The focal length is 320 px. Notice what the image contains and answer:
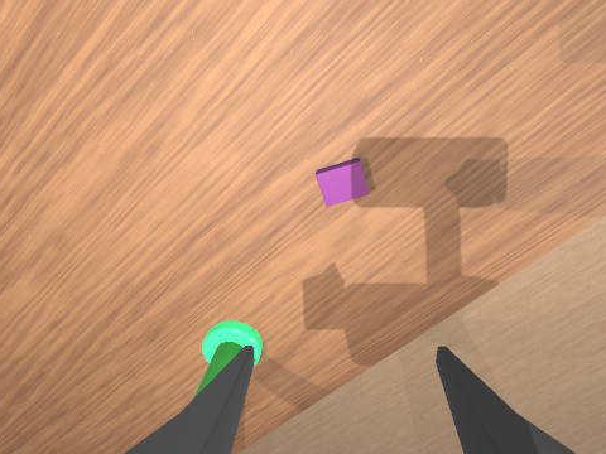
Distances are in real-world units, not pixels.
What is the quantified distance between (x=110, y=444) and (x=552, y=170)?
87.6 cm

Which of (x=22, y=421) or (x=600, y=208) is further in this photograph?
(x=22, y=421)

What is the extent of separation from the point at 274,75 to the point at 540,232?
404mm

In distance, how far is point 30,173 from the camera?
444 millimetres

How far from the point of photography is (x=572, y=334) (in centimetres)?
144.9

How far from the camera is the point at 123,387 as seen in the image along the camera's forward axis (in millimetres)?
588

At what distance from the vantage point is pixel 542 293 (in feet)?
4.506

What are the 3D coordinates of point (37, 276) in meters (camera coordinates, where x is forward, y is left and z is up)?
(0.508, 0.373, -0.072)

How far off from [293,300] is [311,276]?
0.165 feet

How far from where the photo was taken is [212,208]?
0.439 meters

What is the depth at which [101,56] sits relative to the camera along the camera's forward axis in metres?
0.380

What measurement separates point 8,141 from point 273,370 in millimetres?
472

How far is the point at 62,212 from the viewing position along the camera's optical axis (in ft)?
1.515

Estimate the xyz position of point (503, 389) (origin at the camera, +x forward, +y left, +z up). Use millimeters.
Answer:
(1624, -1101, -888)

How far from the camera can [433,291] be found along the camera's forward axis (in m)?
0.458

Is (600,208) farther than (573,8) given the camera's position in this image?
Yes

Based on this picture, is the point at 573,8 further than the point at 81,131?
No
